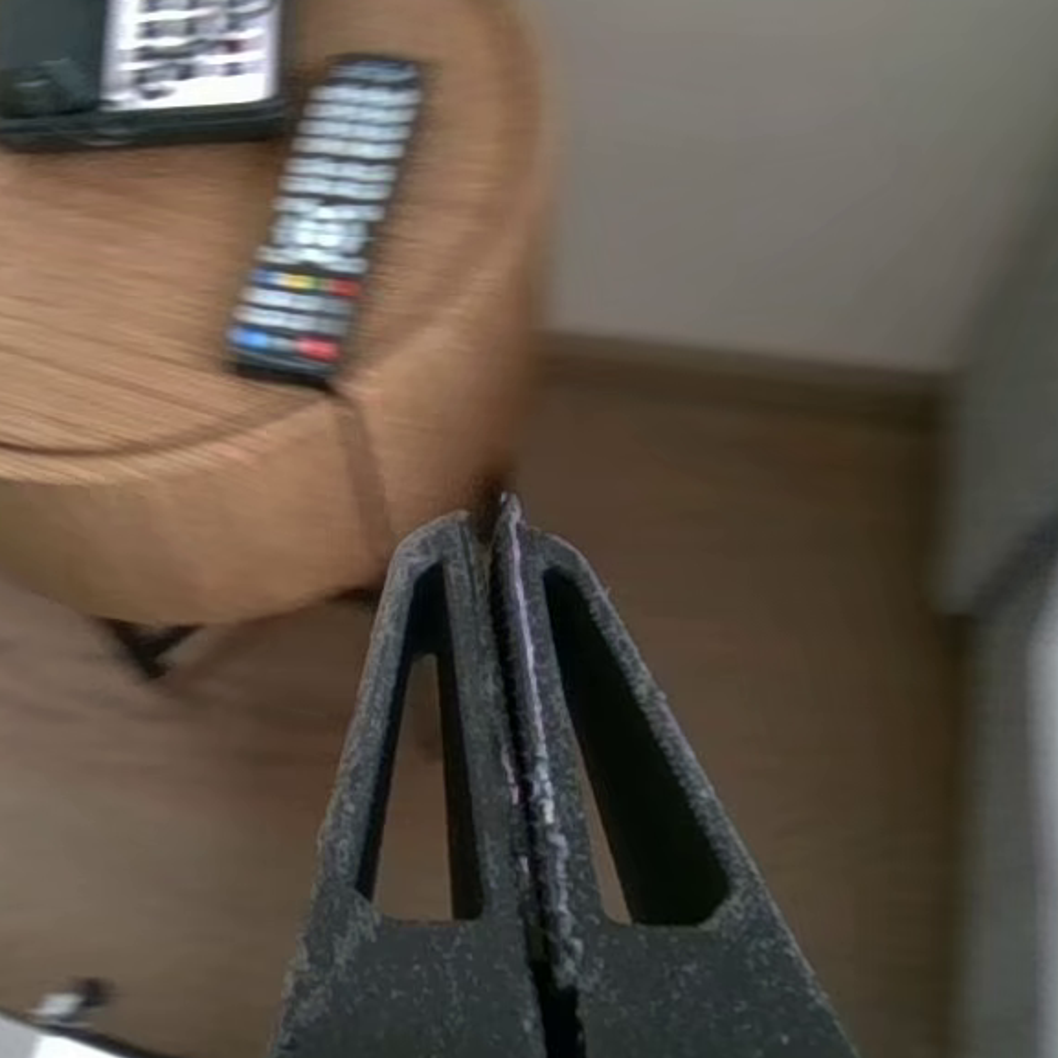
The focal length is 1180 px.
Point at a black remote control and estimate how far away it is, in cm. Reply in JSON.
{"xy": [289, 326], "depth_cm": 51.2}
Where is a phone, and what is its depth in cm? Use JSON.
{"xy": [135, 22], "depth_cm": 56.4}
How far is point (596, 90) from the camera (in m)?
0.843
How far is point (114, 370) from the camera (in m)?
0.533
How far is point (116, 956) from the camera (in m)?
0.962
